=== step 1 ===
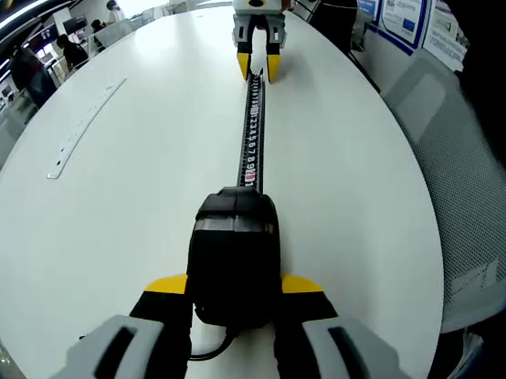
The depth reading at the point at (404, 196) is 18.7 cm.
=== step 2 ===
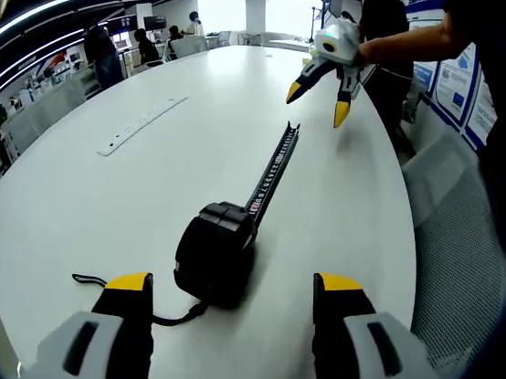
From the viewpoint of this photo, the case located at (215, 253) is 12.0 cm away.
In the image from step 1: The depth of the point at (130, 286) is 13.5 cm.
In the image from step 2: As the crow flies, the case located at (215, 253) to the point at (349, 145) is 36.0 cm.
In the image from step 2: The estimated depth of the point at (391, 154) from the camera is 36.1 cm.
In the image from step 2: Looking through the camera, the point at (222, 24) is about 438.0 cm away.
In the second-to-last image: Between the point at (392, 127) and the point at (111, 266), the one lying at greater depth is the point at (392, 127).
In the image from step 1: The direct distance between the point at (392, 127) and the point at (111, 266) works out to 43.3 cm.
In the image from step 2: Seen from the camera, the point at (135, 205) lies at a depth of 23.4 cm.
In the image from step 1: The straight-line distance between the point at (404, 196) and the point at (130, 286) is 31.6 cm.
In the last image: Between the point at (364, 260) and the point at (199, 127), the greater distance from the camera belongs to the point at (199, 127).
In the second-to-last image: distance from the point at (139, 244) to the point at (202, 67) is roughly 35.6 cm
